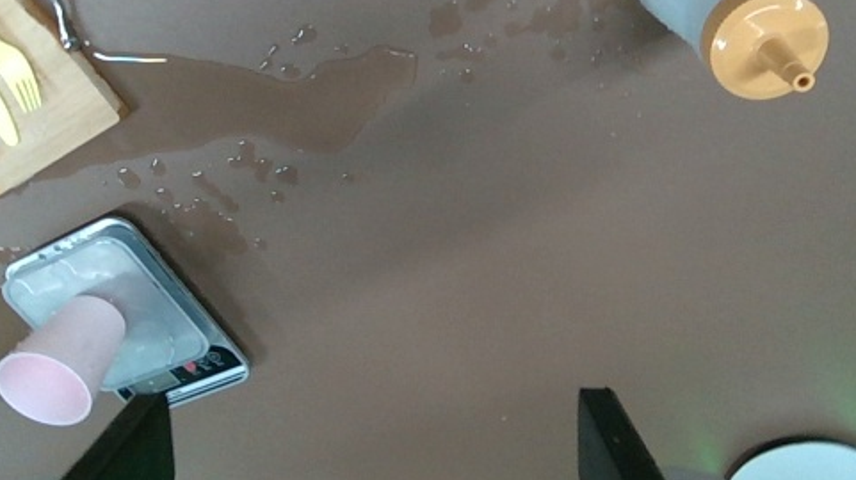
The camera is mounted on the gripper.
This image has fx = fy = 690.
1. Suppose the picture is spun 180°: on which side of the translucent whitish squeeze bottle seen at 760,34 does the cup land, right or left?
right
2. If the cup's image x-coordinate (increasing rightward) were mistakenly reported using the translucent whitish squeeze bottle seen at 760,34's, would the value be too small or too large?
too large
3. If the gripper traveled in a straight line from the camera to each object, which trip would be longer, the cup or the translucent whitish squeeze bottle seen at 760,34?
the cup
